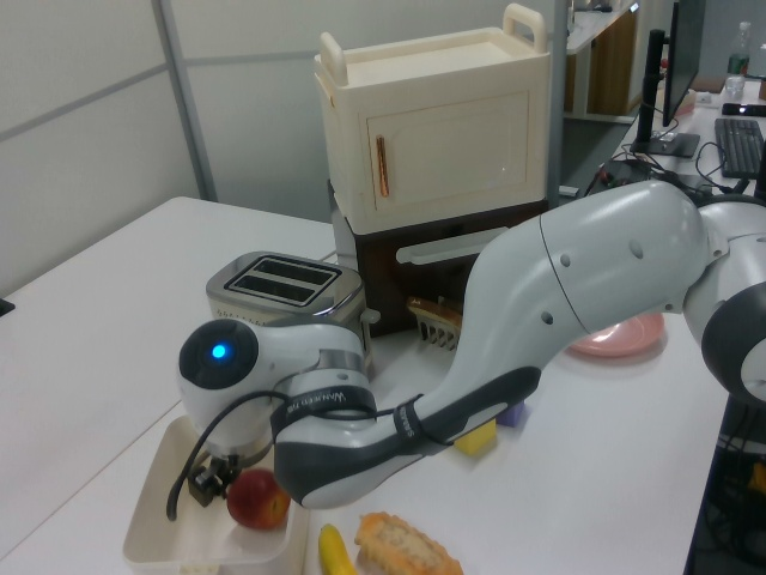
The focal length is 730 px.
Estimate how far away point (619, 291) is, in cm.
56.0
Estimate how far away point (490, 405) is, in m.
0.596
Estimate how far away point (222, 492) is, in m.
0.881
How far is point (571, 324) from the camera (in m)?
0.580
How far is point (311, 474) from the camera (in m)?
0.623
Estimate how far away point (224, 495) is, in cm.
89.6
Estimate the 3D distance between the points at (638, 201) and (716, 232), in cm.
8.0
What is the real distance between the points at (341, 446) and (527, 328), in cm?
18.9
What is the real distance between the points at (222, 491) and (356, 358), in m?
0.305
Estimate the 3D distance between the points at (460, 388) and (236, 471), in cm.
36.7
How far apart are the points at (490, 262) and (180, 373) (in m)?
0.283
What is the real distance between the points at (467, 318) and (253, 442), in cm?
27.1
